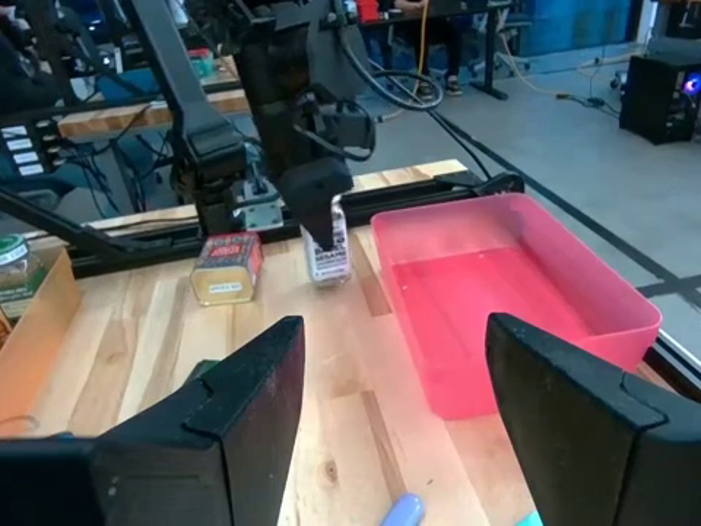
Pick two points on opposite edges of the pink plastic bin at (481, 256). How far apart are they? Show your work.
True span ≈ 20.4 cm
Edges: (400, 323), (603, 263)
Apparent span = √((603 − 400)² + (323 − 263)²) = 212 px
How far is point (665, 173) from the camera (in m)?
2.541
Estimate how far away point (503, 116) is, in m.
3.693
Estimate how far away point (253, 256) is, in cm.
56.0
